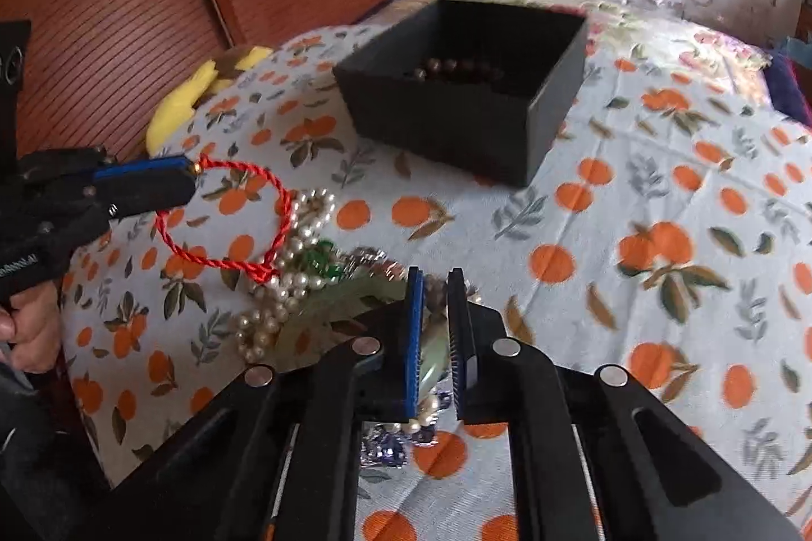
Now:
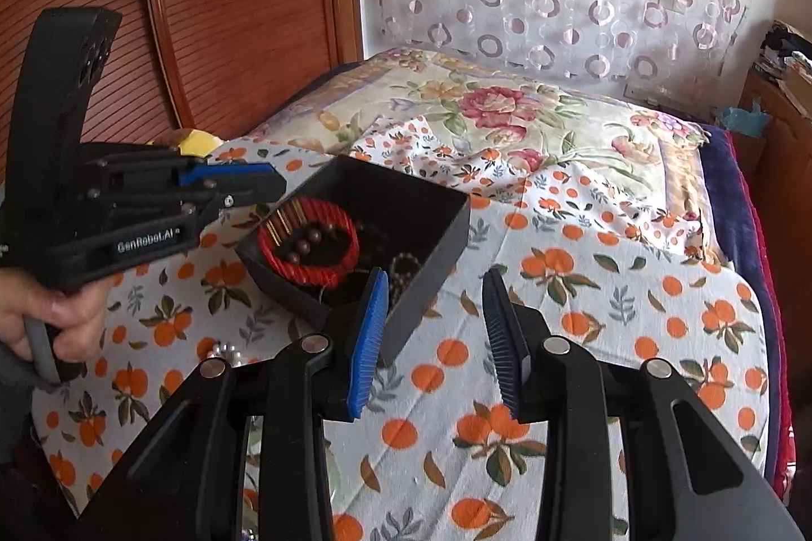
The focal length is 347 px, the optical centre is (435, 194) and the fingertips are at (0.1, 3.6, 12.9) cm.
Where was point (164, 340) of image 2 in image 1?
[231, 208]
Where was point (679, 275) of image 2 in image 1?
[783, 129]
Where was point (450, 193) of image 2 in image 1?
[568, 16]
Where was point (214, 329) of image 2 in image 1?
[299, 181]
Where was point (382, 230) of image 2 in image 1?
[493, 66]
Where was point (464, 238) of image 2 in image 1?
[580, 73]
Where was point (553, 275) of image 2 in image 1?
[675, 109]
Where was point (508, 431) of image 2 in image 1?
[675, 253]
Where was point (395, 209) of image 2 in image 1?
[505, 45]
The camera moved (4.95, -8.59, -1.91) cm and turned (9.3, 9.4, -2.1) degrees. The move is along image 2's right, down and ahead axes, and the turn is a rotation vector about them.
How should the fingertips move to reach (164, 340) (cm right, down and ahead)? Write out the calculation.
Same point in image 1: (231, 208)
Lens distortion: too large to triangulate
Estimated depth: about 20.2 cm
Right of the camera: about -22.6 cm
Down from the camera: about 12.2 cm
Offset = (right, down, depth) - fingertips = (-22.6, 12.2, 20.2) - (0.1, 3.6, 12.9) = (-22.7, 8.6, 7.3) cm
Would the fingertips close on that exact spot? no
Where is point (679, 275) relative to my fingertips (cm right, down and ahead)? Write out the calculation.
Same point in image 1: (783, 129)
Lens distortion: too large to triangulate
Estimated depth: about 24.8 cm
Right of the camera: about 21.8 cm
Down from the camera: about 7.3 cm
Offset = (right, down, depth) - fingertips = (21.8, 7.3, 24.8) - (0.1, 3.6, 12.9) = (21.7, 3.7, 11.9) cm
Would the fingertips close on that exact spot? no
